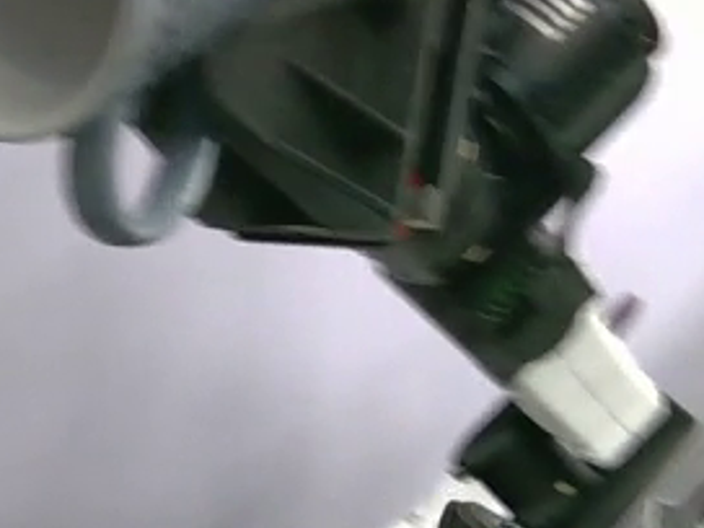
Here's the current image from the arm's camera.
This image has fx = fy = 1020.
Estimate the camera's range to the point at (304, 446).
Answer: About 855 millimeters
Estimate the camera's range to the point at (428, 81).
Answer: About 278 millimeters
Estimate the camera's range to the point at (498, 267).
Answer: About 397 millimeters
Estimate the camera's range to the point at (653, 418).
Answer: About 571 millimeters
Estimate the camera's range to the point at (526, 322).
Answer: About 410 millimeters
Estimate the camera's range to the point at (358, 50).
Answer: About 259 millimeters
